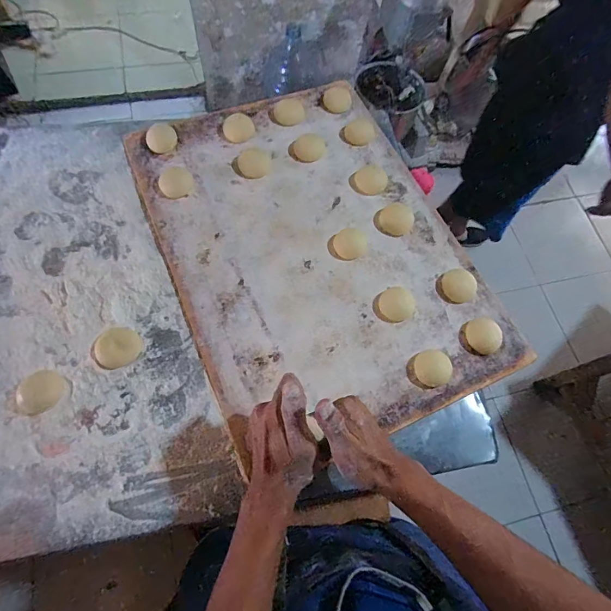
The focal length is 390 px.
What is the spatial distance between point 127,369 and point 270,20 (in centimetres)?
172.4

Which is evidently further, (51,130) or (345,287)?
(51,130)

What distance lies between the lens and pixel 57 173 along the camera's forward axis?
0.630 m

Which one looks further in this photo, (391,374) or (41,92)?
(41,92)

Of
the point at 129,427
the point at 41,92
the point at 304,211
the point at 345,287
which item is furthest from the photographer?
the point at 41,92

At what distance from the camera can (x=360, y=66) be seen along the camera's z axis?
1700 millimetres

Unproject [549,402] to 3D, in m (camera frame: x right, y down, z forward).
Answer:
(0.839, 0.335, 1.341)

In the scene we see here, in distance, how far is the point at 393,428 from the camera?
49.6 centimetres

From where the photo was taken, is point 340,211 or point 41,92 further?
point 41,92

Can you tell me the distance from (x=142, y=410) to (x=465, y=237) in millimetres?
1382

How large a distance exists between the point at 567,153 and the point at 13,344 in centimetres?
123.9

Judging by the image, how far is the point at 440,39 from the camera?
4.693 ft

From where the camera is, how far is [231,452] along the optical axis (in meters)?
0.478

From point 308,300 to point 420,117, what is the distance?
1435mm

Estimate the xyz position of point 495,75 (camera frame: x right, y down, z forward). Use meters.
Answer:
(0.557, -0.672, 1.140)

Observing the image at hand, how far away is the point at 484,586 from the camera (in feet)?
1.074

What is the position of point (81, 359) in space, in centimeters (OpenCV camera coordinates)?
(-29.4, 7.1, 51.2)

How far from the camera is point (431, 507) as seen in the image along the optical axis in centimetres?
35.4

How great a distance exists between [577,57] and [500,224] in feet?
1.746

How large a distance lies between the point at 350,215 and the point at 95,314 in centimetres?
40.1

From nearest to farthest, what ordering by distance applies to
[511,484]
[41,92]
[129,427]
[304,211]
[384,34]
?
[129,427]
[304,211]
[511,484]
[384,34]
[41,92]

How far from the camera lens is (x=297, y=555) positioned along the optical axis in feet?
1.204

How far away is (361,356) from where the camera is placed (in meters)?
0.533
